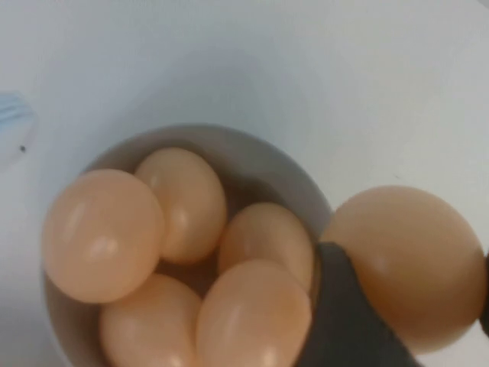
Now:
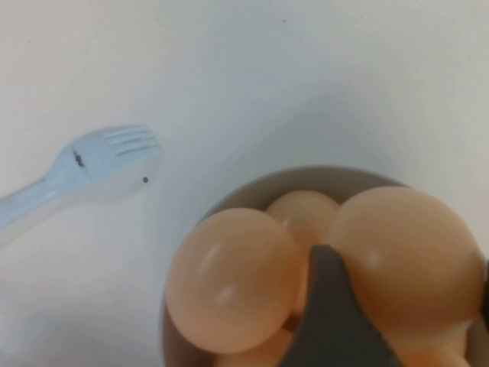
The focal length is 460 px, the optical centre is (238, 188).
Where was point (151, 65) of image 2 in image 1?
[25, 29]
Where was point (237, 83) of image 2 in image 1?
[116, 45]
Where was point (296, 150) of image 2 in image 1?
[178, 109]
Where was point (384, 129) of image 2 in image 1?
[259, 85]
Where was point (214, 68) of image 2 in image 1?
[91, 30]
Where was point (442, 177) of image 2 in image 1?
[310, 127]
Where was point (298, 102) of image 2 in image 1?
[178, 63]
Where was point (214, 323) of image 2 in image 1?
[91, 276]
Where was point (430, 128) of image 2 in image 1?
[299, 83]
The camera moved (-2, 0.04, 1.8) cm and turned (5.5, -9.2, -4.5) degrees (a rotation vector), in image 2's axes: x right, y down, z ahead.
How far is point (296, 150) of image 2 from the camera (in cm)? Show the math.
In image 1: (178, 109)
Lens distortion: small
With the camera's turn undone = (178, 109) rotated by (-5.5, 9.2, 4.5) degrees = (257, 153)
Shift in x = 257 − 296 = -39 px
Pixels from centre = 257 − 238 = 19 px
Depth = (focal length × move right − pixels from centre × move ahead) / shift = (460 × (-2) − 19 × 1.8) / (-39) = (-920 − 34.2) / (-39) = -954.2 / (-39) = 24.5 cm
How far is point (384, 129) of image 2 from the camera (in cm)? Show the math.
In image 1: (259, 85)
Lens distortion: small
With the camera's turn undone = (259, 85) rotated by (-5.5, 9.2, 4.5) degrees = (340, 134)
Shift in x = 340 − 384 = -44 px
Pixels from centre = 340 − 238 = 102 px
Depth = (focal length × move right − pixels from centre × move ahead) / shift = (460 × (-2) − 102 × 1.8) / (-44) = (-920 − 183.6) / (-44) = -1103.6 / (-44) = 25.1 cm
